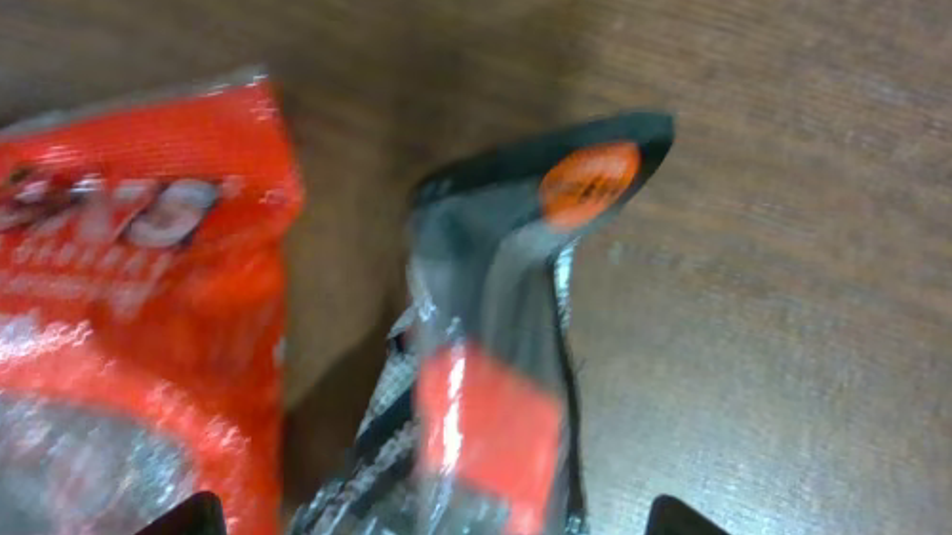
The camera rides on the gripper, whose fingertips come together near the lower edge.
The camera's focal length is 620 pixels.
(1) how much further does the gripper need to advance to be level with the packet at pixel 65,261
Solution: Close to 0.04 meters.
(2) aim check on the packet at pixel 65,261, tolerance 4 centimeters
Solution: No
